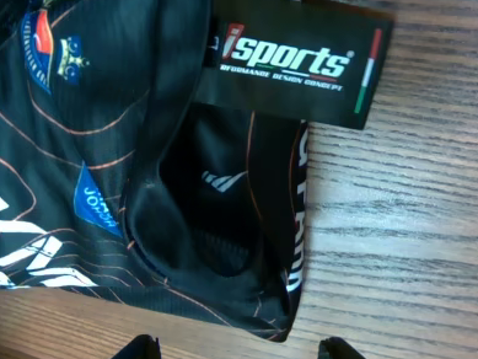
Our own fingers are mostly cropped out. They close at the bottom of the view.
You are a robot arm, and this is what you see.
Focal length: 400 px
In the photo, the small printed label located at (91, 210) is found to the left of the gripper.
For a straight-on approach to the black fabric located at (42, 161), shift the end effector 69 millimeters left and 29 millimeters up.
The gripper's remaining advance to be level with the small printed label located at (91, 210) is 61 millimeters.
To be level with the black fabric located at (42, 161), the gripper must still advance 62 millimeters.
